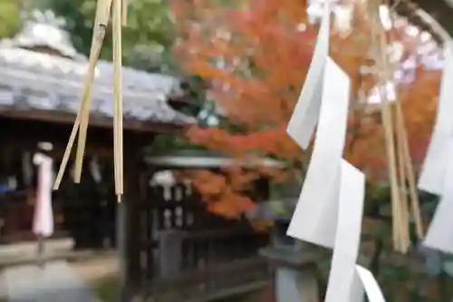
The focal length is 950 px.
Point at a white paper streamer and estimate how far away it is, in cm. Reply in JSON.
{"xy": [323, 165], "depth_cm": 83.4}
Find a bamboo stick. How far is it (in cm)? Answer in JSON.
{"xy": [402, 189], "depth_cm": 91.2}
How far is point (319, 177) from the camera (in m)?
0.830
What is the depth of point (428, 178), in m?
0.917
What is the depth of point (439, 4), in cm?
94.0
